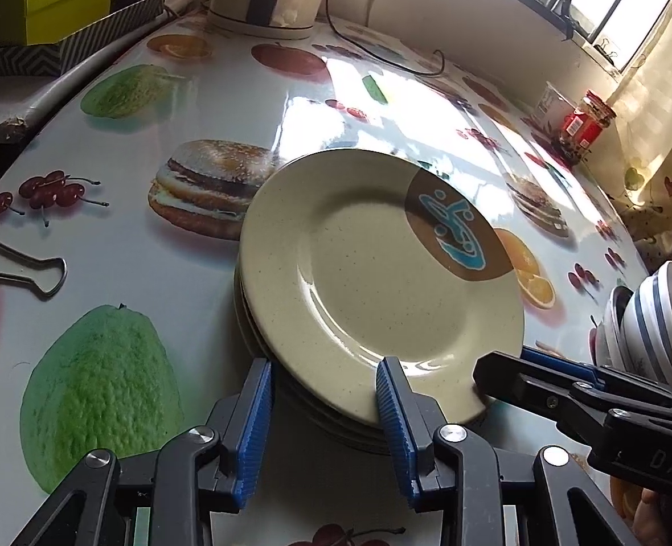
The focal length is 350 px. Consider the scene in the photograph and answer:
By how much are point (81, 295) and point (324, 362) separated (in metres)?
0.115

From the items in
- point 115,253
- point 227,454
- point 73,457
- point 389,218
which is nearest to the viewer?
point 227,454

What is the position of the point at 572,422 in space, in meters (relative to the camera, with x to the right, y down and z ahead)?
(0.086, 0.053, 0.096)

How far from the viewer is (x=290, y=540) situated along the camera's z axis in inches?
4.18

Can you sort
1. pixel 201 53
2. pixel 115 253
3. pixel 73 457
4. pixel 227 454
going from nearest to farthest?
pixel 227 454 < pixel 73 457 < pixel 115 253 < pixel 201 53

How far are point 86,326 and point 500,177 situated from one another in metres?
0.367

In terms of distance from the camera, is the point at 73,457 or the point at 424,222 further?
the point at 424,222

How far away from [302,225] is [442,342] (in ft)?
0.276

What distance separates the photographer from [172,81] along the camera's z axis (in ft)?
0.782

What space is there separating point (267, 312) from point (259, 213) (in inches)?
1.77

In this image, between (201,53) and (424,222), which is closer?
(424,222)

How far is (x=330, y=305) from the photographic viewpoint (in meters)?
0.145

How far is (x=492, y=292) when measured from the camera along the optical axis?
0.176 m

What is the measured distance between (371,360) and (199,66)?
0.957 ft

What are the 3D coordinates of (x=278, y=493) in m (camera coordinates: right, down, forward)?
(-0.022, 0.086, 0.116)

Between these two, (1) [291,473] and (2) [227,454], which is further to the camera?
(1) [291,473]

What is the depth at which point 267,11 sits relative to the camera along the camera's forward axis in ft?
1.043

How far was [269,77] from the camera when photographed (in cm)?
28.4

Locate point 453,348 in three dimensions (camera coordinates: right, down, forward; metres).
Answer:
(0.056, 0.035, 0.157)

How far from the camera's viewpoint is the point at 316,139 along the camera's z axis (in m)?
0.248

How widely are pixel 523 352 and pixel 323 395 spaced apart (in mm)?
115

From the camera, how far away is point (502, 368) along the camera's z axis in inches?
5.15

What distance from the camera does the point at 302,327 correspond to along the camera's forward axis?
0.129 meters
